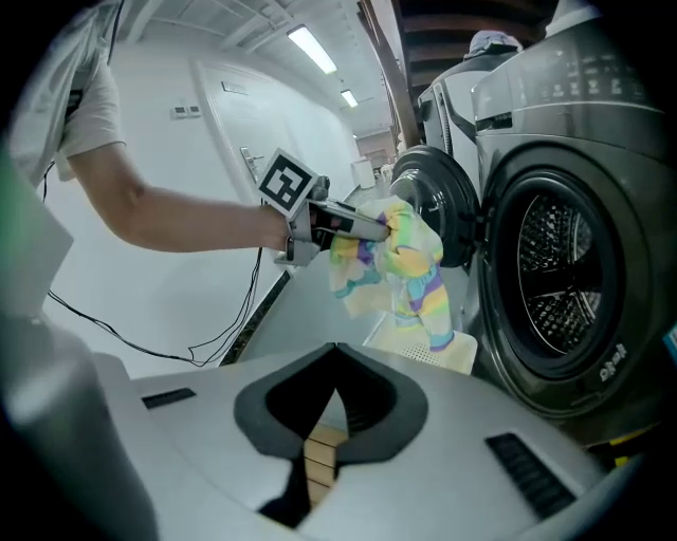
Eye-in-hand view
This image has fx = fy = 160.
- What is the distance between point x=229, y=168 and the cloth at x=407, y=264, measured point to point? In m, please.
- approx. 1.315 m
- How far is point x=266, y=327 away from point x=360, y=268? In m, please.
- approx. 1.023 m
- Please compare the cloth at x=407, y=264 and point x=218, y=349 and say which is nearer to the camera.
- the cloth at x=407, y=264
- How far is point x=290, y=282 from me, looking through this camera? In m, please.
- approx. 1.367 m
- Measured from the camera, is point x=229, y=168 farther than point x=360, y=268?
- yes
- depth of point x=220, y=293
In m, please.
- approx. 0.813 m
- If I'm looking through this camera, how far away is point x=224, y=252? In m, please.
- approx. 0.866 m
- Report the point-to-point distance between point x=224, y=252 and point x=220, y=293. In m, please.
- approx. 0.256 m
